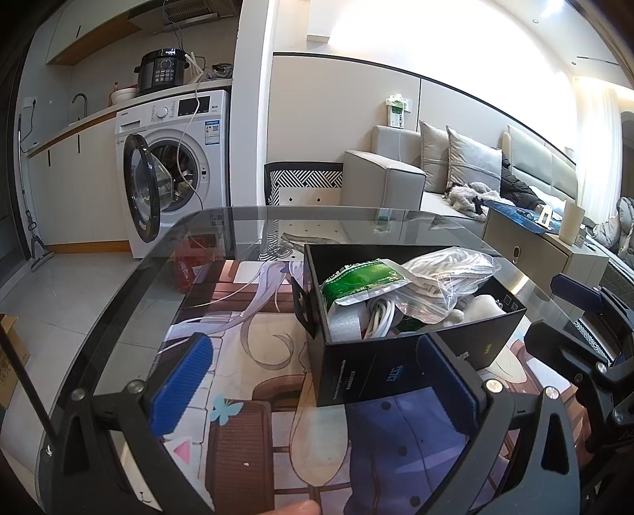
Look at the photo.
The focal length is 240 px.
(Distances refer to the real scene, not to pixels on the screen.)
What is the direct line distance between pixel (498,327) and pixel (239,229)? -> 0.424 m
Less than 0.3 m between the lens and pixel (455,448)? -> yes
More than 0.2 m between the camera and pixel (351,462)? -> no
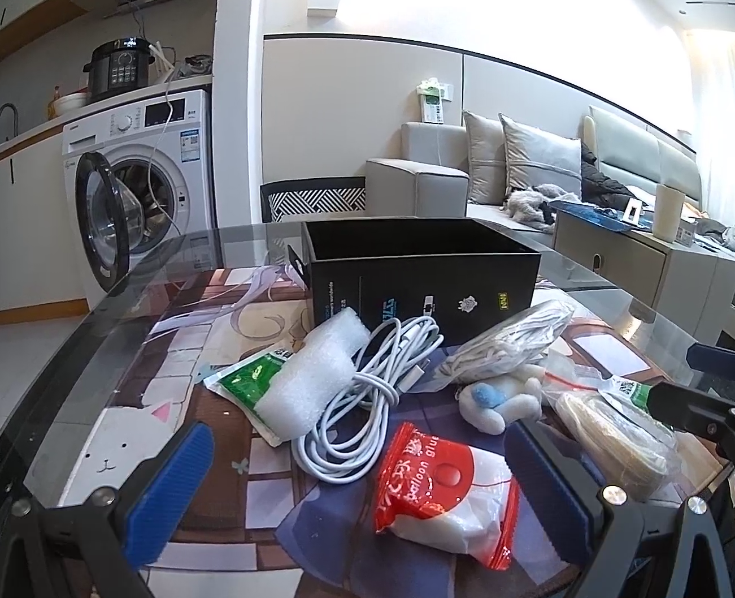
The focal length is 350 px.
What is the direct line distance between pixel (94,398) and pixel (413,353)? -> 0.226 m
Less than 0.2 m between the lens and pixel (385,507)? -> yes
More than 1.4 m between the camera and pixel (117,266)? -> no
